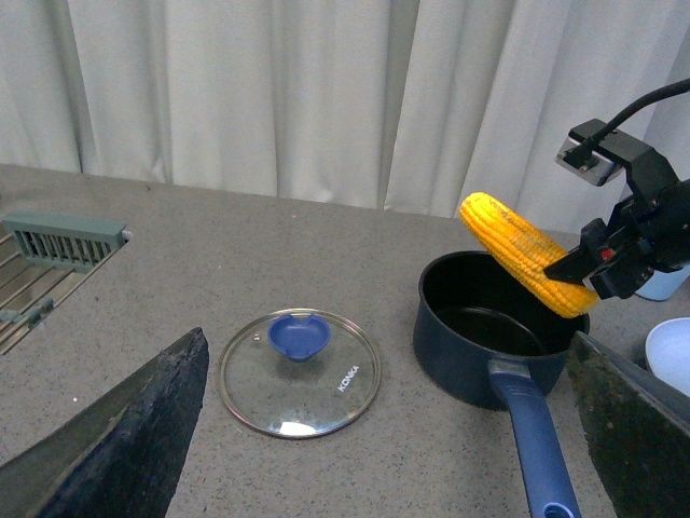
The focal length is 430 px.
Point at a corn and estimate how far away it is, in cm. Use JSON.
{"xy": [515, 243], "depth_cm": 38.6}
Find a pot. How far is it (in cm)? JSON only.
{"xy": [492, 356], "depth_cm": 37.7}
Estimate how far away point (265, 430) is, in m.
0.381
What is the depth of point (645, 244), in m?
0.303
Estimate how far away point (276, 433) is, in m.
0.381
